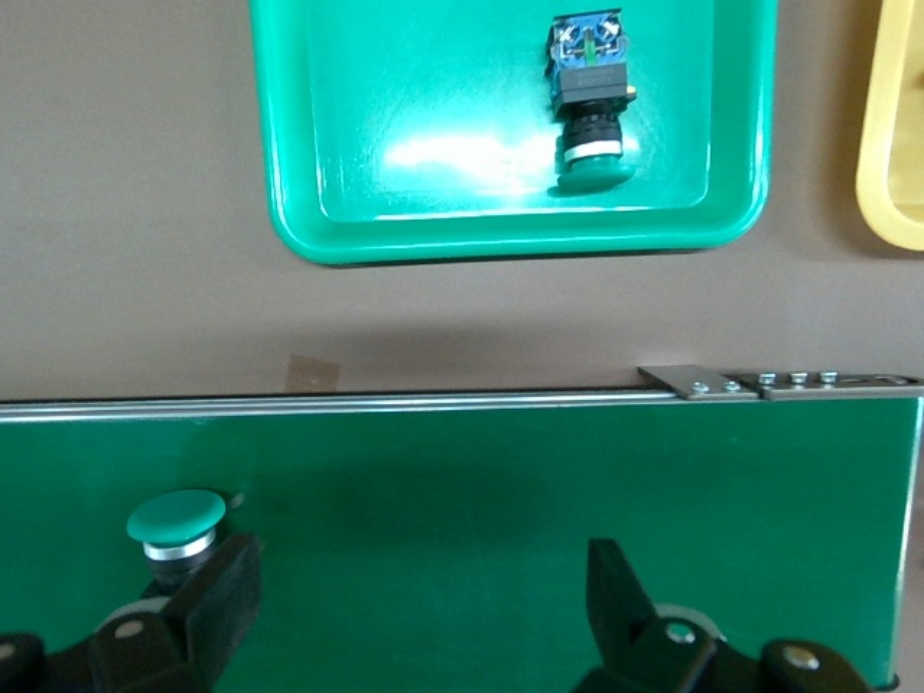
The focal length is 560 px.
Would shifting the gripper slightly leftward, as seen by the camera, bring it nearer to the green button at x=175, y=519?
yes

Scanning sideways across the image, starting from which edge, left or right, would the green button at x=175, y=519 turn up later?
right

